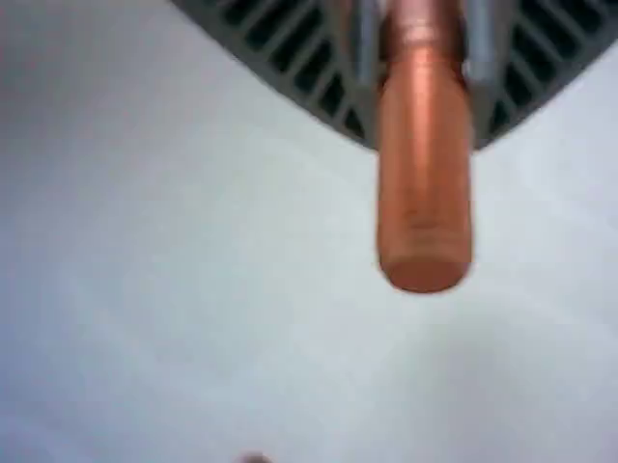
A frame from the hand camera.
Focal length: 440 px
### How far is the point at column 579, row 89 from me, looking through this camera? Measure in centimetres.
About 16.1cm from the camera.

